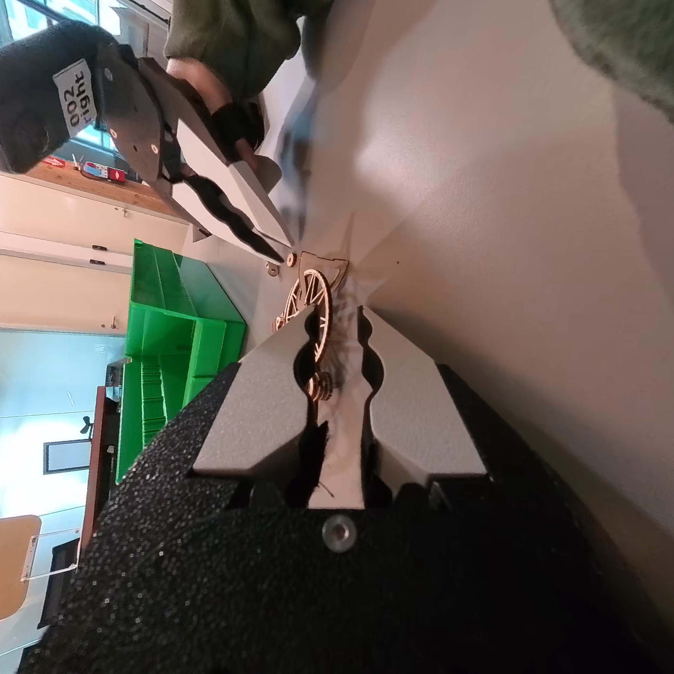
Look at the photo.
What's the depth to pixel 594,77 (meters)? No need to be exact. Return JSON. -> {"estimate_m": 0.08}
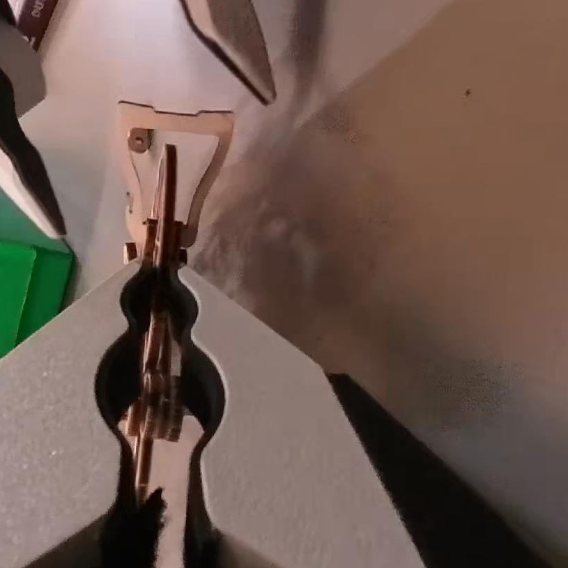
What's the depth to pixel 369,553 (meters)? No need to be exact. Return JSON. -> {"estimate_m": 0.07}
